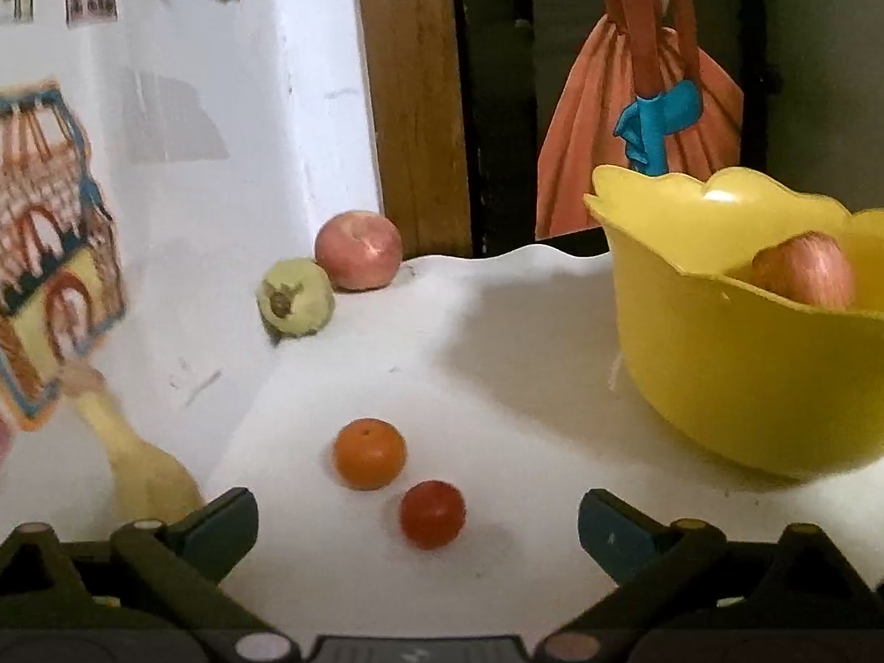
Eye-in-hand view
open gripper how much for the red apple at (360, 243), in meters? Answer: It measures about 0.067 m.
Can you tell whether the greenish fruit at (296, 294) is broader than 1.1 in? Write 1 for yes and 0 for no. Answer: 1
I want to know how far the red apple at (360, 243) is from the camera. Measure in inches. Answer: Looks like 14.9 in.
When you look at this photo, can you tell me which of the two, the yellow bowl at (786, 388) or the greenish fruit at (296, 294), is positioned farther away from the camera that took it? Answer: That's the greenish fruit.
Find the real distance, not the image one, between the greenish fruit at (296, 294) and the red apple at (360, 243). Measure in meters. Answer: About 0.078 m apart.
